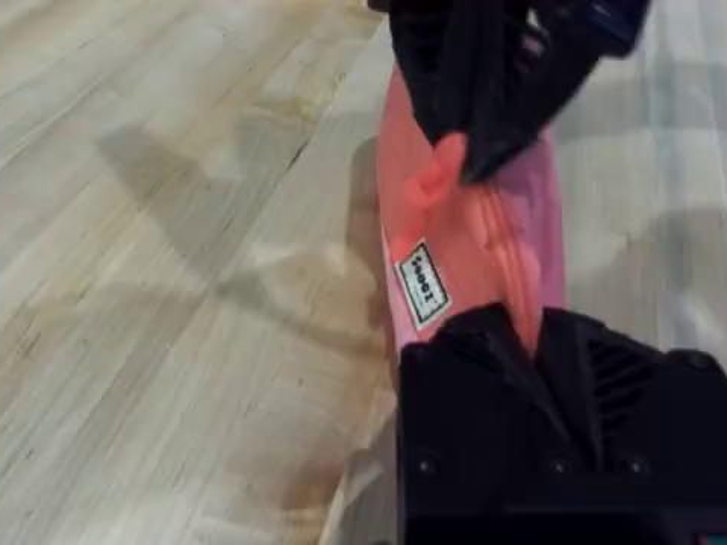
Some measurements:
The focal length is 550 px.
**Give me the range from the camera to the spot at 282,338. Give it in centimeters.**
26.3 cm.

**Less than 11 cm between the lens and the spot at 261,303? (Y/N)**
N.

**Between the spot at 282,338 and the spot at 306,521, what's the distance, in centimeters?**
8.3 cm.

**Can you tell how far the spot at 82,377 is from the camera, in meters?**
0.240 m.

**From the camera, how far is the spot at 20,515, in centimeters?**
20.5 cm.

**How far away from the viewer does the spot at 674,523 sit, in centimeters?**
9.7 cm.

